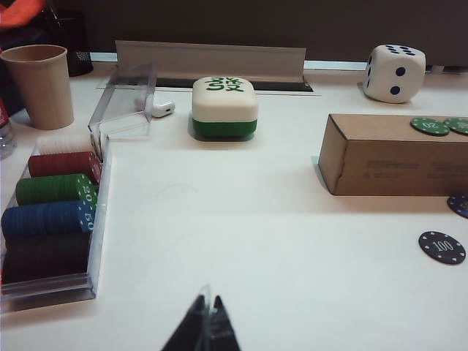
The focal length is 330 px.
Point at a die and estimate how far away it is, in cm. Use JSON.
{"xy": [394, 72], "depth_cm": 56.2}
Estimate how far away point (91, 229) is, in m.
0.272
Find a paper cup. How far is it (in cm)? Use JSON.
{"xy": [39, 83], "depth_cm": 40.8}
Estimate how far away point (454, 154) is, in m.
0.340
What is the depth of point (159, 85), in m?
0.612
